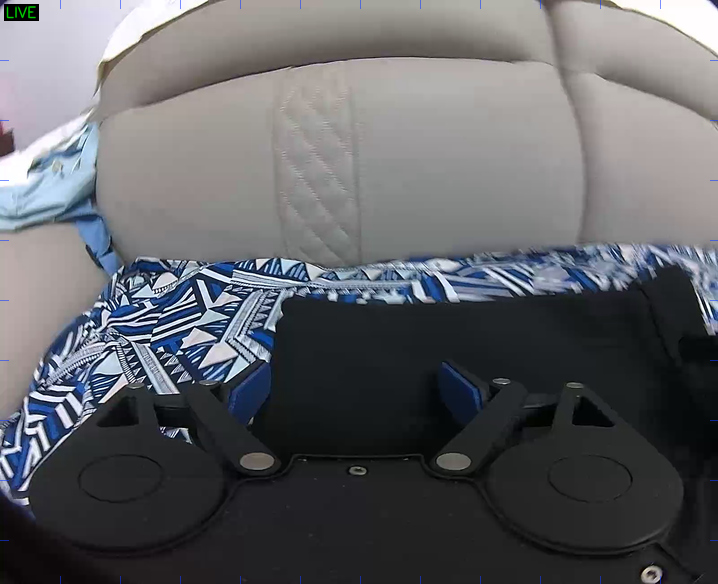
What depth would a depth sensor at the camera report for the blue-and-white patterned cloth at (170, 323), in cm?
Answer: 27.6 centimetres
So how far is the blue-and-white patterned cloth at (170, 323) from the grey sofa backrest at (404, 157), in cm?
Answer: 28.1 centimetres
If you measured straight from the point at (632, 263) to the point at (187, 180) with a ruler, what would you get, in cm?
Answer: 54.7 centimetres
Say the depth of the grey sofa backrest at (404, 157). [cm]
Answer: 32.2 centimetres
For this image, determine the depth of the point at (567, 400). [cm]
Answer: 8.1 centimetres
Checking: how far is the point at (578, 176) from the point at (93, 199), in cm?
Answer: 67.3 centimetres
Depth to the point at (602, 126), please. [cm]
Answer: 31.9 centimetres
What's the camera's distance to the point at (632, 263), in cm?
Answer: 30.8 centimetres
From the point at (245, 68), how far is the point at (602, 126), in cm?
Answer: 46.5 centimetres
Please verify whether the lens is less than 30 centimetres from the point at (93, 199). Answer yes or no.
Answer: no
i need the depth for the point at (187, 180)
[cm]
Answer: 34.3 centimetres
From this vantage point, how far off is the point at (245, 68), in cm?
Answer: 32.9 centimetres
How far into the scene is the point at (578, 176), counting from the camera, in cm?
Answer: 33.9 centimetres
